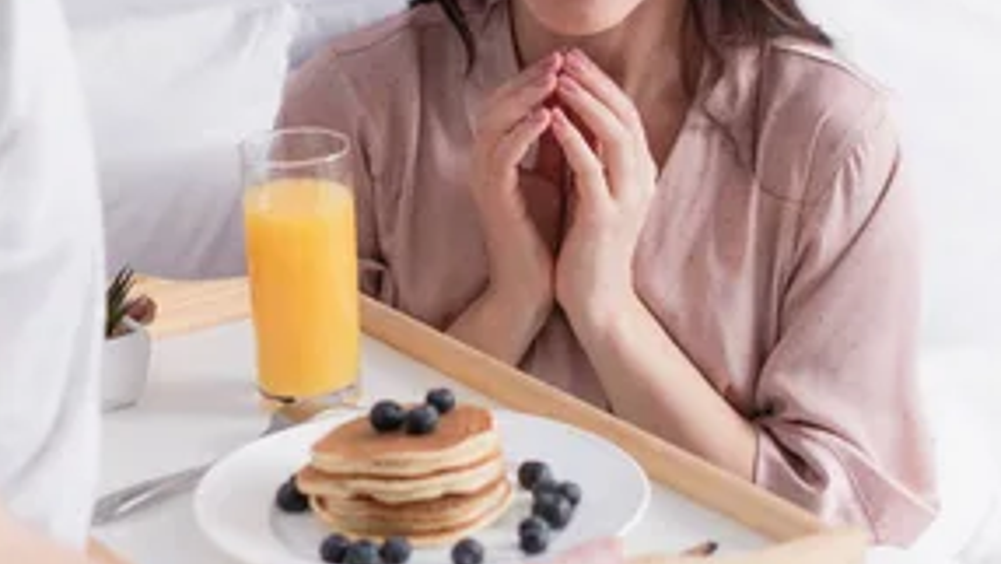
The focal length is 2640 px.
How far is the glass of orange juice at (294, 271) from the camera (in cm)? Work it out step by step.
Endpoints: (293, 127), (312, 413)
Actual size ≈ 17.5 cm
Apparent size = √((312 - 293)² + (413 - 127)²) = 287 px
Depth = focal length × actual size / apparent size = 2640 × 17.5 / 287 = 161.0 cm
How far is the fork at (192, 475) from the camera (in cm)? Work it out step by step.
Endpoints: (93, 526), (340, 407)
Actual size ≈ 15.1 cm
Apparent size = √((340 - 93)² + (526 - 407)²) = 274 px
Depth = focal length × actual size / apparent size = 2640 × 15.1 / 274 = 145.5 cm
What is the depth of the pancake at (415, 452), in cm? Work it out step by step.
Endpoints: (304, 466), (501, 442)
Actual size ≈ 10.4 cm
Apparent size = √((501 - 304)² + (466 - 442)²) = 198 px
Depth = focal length × actual size / apparent size = 2640 × 10.4 / 198 = 138.7 cm
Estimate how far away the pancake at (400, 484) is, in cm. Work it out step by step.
Endpoints: (297, 486), (511, 478)
Actual size ≈ 11.1 cm
Apparent size = √((511 - 297)² + (486 - 478)²) = 214 px
Depth = focal length × actual size / apparent size = 2640 × 11.1 / 214 = 136.9 cm
